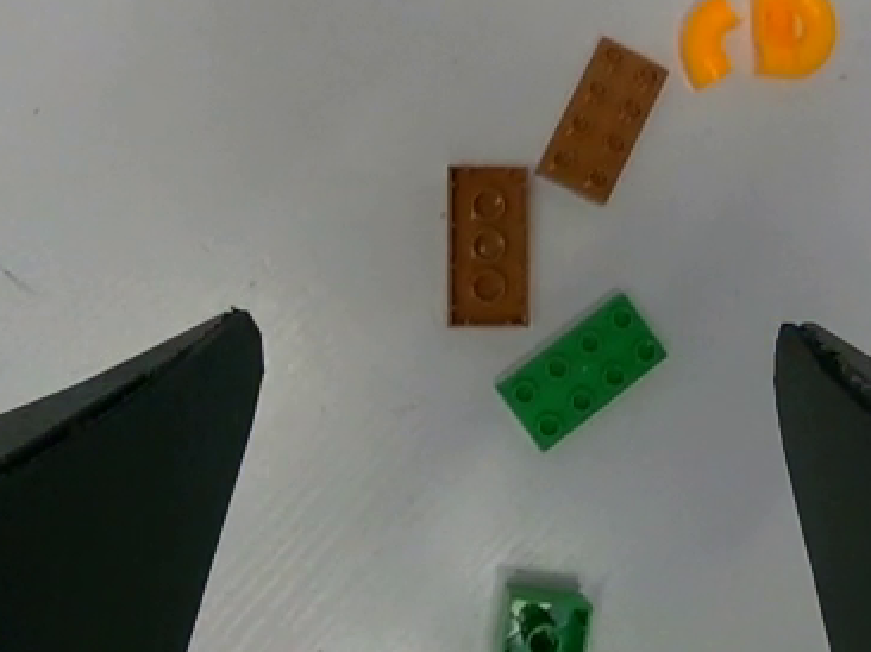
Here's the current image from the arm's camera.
<question>Suppose you trimmed away the left half of the picture. Would most of the green plate at [579, 372] remain?</question>
<answer>Yes</answer>
<question>Would swinging the camera left bring the green plate at [579, 372] closer to the middle of the image?</question>
<answer>No</answer>
